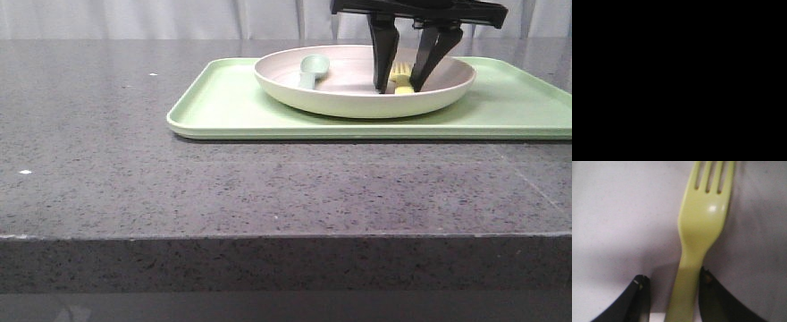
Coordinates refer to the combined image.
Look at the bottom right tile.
Report the depth value at the fork at (x=704, y=220). 112 mm
distance from camera to the spot at pixel (x=690, y=292)? 119 mm
I want to know how far the spot at pixel (x=703, y=242) is from the camera. 115 mm
